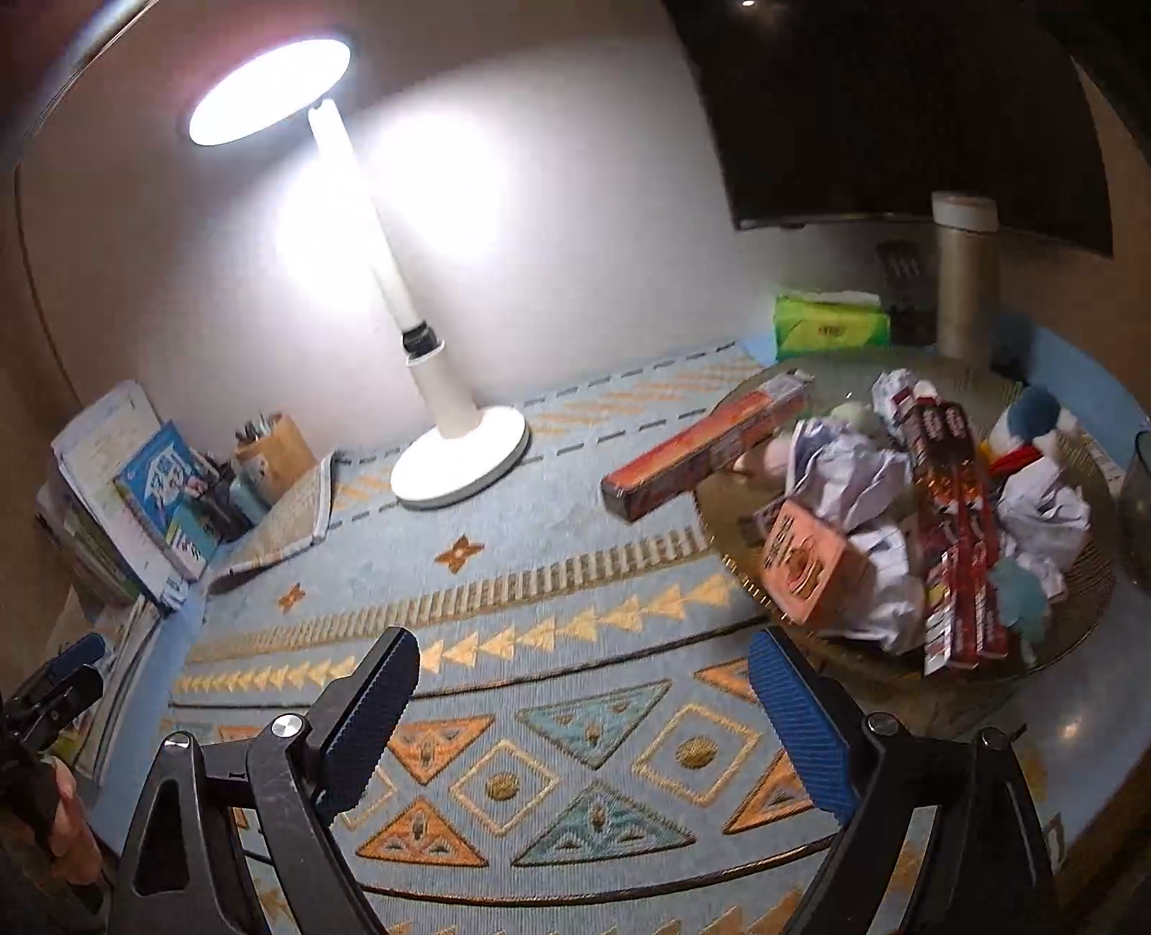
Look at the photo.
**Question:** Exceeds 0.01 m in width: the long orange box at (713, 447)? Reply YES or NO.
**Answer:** YES

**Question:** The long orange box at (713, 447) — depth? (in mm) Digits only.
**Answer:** 217

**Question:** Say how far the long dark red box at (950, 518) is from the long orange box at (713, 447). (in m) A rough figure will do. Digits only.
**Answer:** 0.13

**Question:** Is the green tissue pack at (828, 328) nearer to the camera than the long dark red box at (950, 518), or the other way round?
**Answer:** long dark red box

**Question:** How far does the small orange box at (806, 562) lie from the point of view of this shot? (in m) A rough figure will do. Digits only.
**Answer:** 0.18

